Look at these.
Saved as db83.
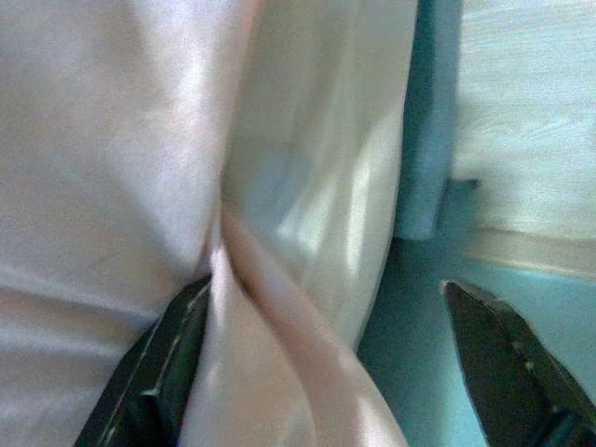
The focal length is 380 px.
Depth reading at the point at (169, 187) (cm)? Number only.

8.9

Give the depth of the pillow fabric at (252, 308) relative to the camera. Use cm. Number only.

10.0

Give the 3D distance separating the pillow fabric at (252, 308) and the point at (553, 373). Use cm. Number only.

6.7

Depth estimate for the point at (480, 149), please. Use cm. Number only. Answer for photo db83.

50.5

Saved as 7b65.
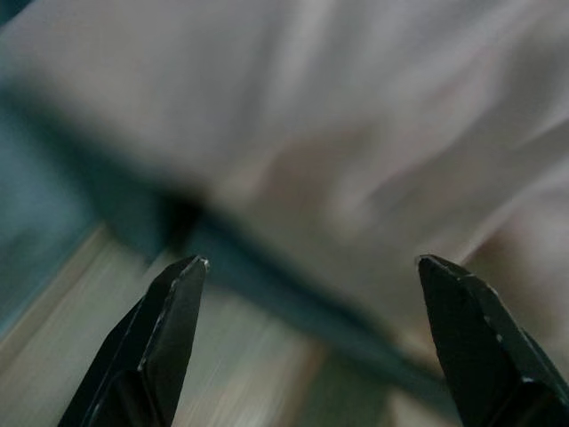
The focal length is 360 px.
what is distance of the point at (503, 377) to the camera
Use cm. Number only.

6.9

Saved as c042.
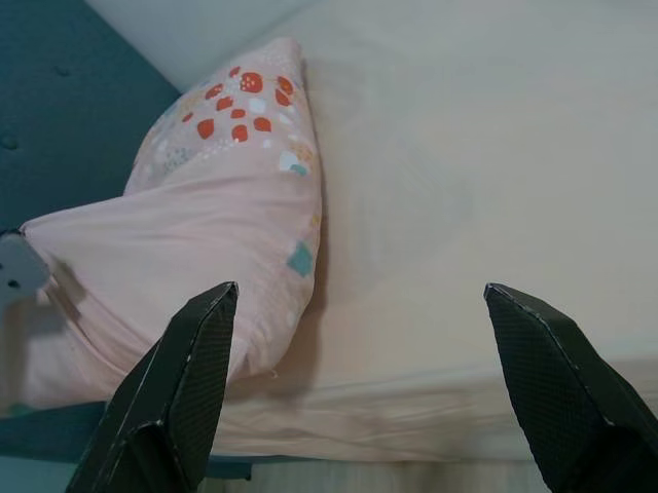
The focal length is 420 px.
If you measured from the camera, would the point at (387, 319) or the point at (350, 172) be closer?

point at (387, 319)

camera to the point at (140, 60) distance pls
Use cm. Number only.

97.6

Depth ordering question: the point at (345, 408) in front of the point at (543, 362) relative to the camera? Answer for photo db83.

Nope.

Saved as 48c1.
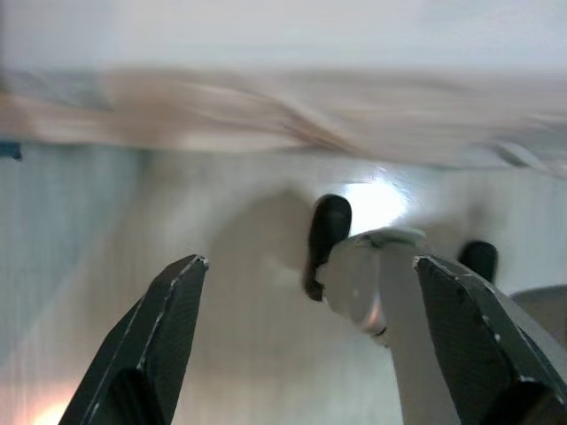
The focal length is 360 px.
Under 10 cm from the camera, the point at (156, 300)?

Yep.

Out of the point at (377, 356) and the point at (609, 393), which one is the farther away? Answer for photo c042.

point at (377, 356)

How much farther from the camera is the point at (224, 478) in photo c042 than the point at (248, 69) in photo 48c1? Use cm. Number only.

78.5

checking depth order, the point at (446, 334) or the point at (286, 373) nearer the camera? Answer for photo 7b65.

point at (446, 334)

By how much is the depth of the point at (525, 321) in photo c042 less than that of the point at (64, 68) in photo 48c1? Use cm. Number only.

10.4

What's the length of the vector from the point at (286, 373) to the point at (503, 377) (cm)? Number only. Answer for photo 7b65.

54.3

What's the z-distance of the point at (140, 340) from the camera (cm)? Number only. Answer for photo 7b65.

7.1

